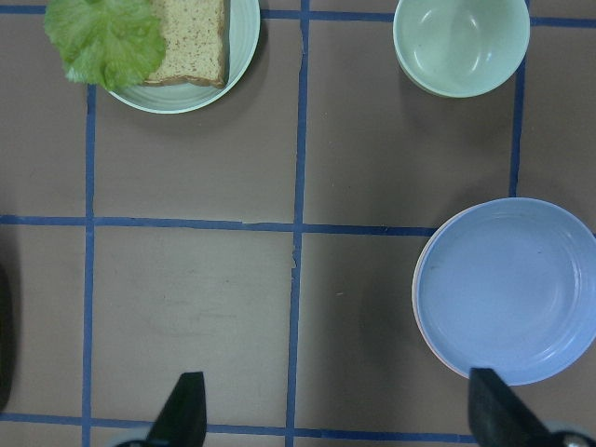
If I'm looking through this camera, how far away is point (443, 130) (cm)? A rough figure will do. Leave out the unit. 48
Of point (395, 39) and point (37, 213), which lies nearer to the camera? point (395, 39)
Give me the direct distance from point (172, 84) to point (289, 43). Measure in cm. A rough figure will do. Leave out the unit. 13
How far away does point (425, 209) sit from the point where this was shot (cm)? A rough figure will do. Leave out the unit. 48
